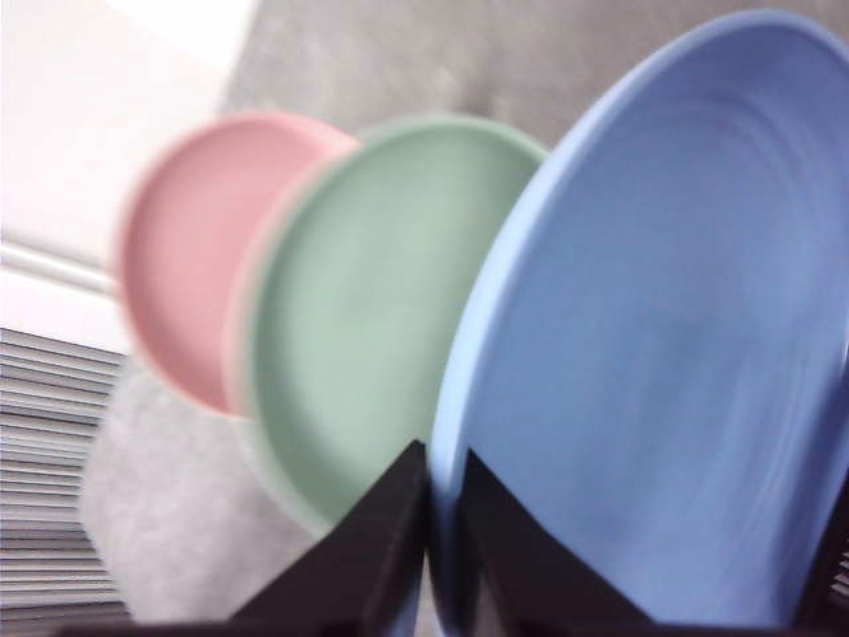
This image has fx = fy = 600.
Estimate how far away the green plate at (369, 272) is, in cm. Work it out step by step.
Real size ≈ 16.8 cm
Edge pixels: (283, 501), (440, 115)
Size in pixels = √((440 − 283)² + (501 − 115)²) = 417 px
Distance = focal length × real size ÷ size in pixels = 600 × 16.8 ÷ 417 = 24.2 cm
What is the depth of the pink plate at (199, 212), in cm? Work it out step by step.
Real size ≈ 16.9 cm
Edge pixels: (155, 365), (269, 112)
Size in pixels = √((269 − 155)² + (365 − 112)²) = 277 px
Distance = focal length × real size ÷ size in pixels = 600 × 16.9 ÷ 277 = 36.6 cm
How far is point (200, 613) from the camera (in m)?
0.534
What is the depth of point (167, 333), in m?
0.381
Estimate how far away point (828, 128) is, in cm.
16.9
